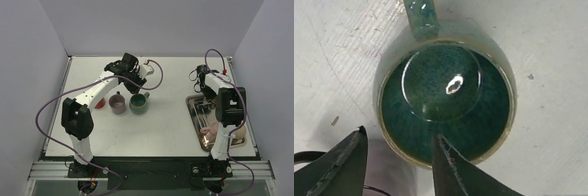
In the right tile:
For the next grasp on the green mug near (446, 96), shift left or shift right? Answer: right
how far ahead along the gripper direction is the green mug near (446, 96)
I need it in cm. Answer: 10.2
